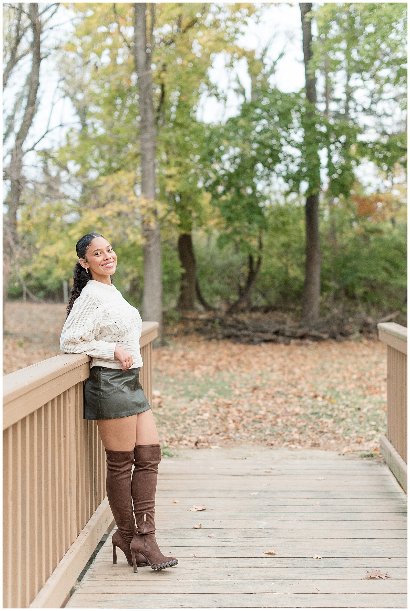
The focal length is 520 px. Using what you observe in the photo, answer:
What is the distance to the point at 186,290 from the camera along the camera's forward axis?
17375mm

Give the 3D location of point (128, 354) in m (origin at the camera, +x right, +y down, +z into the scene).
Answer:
(-0.41, 0.26, 2.75)

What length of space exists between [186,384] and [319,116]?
8.32 metres

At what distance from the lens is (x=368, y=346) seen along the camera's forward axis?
1343cm

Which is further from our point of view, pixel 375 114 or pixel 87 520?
pixel 375 114

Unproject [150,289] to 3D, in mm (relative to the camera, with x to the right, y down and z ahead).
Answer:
(-1382, -409, 12961)

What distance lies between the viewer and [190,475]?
449 centimetres

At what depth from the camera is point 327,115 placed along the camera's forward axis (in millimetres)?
17297

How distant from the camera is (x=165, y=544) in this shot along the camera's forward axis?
10.5ft

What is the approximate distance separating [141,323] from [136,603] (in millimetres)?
1492

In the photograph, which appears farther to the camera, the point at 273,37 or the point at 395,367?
the point at 273,37

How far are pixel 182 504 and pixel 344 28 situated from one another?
39.3 feet

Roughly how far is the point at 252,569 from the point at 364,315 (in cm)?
1328

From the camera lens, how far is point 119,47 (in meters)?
13.2

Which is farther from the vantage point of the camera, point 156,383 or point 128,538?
point 156,383

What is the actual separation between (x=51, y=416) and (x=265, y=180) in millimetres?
12366

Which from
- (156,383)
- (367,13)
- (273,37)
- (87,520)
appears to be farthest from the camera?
(273,37)

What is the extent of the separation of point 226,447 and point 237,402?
2154mm

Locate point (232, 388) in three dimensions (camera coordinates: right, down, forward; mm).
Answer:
(458, 1400, 8656)

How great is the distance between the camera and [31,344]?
13.4 metres

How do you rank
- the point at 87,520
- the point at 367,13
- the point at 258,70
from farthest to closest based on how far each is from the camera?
the point at 258,70
the point at 367,13
the point at 87,520

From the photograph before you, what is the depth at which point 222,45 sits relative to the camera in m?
13.8

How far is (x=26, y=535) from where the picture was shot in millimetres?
2039
